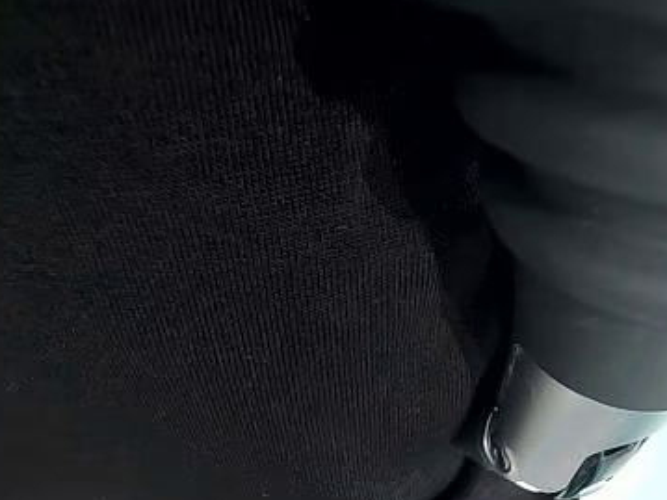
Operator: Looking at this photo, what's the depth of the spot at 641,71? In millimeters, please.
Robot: 51 mm
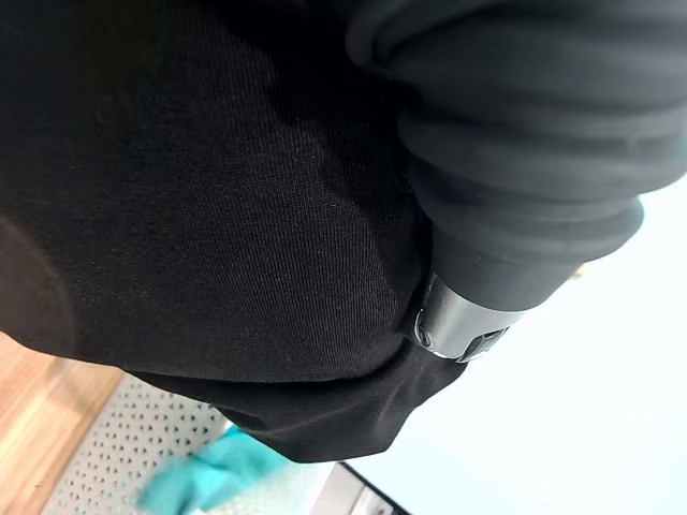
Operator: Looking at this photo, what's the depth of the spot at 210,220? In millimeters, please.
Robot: 76 mm
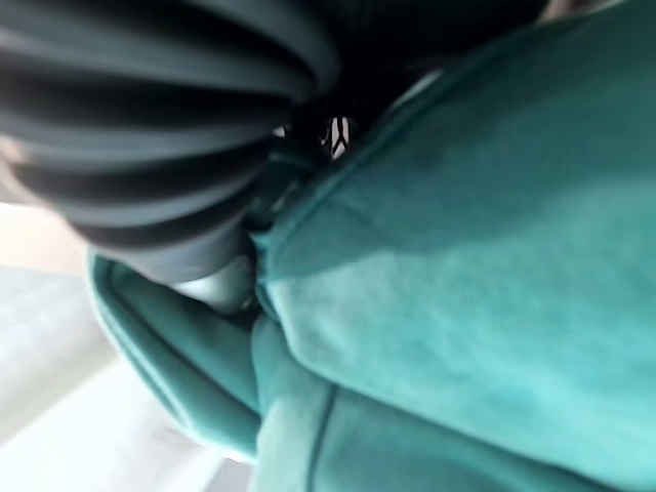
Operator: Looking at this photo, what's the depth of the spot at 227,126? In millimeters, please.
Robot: 63 mm
